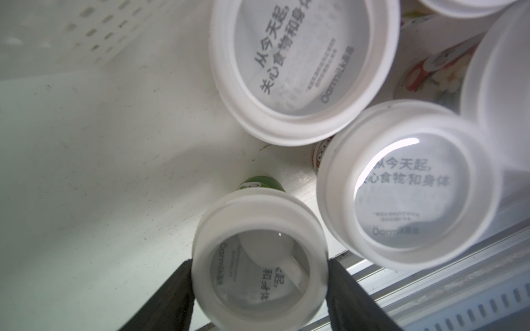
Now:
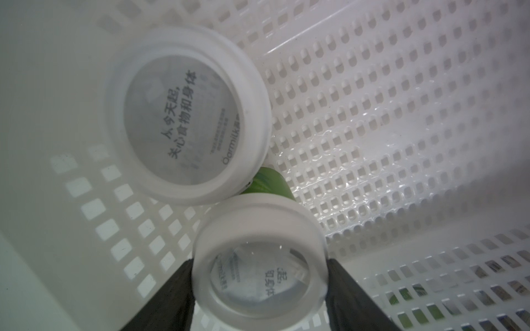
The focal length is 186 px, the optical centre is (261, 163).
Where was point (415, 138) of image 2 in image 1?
out of view
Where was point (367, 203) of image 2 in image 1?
out of view
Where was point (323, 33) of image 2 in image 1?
out of view
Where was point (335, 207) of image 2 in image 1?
out of view
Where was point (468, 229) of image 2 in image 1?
out of view
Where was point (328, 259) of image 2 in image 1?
on the gripper
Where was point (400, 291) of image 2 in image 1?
out of view
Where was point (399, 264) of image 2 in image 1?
out of view
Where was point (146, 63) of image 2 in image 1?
out of view
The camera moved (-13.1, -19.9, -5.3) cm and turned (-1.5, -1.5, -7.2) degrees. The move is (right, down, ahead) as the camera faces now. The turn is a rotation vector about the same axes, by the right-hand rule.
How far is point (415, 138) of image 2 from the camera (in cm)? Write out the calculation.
In image 1: out of view, so can't triangulate
Depth ≈ 14.3 cm
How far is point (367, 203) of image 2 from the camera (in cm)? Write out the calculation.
In image 1: out of view, so can't triangulate
Depth ≈ 15.9 cm
